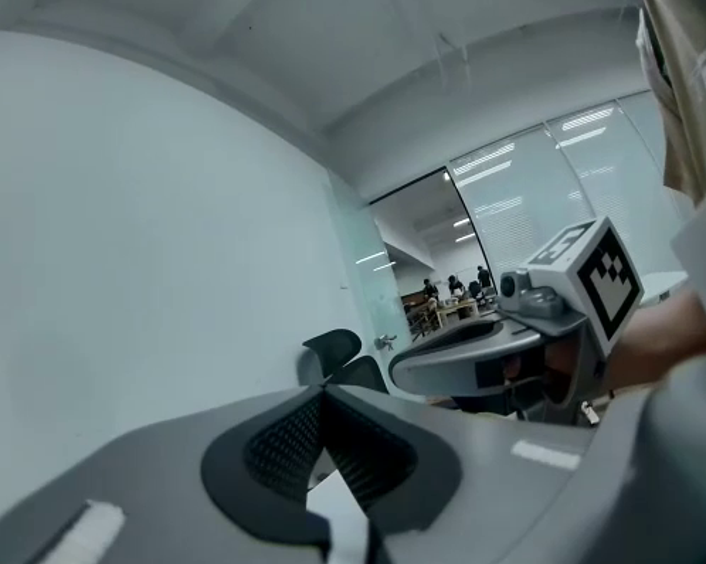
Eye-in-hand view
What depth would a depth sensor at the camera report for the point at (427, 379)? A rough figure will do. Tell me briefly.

The range from the camera to the point at (427, 379) is 14 cm.

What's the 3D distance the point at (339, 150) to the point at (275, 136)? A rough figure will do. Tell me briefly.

Going straight from the point at (339, 150) to the point at (275, 136) covers 141 cm.

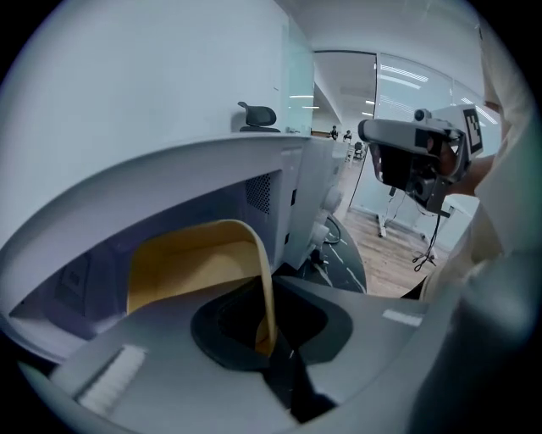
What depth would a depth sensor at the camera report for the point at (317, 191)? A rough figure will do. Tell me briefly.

The range from the camera to the point at (317, 191) is 15 cm.

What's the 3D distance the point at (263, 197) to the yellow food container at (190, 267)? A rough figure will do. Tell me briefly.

Going straight from the point at (263, 197) to the yellow food container at (190, 267) covers 13 cm.

